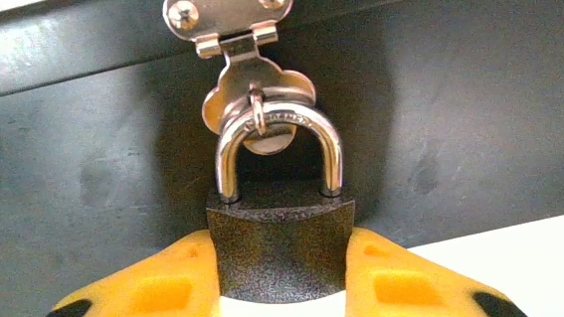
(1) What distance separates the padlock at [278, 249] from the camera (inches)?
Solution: 3.0
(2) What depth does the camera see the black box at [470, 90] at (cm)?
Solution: 7.8
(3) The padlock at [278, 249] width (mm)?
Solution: 29
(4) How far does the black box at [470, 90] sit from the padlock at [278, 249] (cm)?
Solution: 5.0
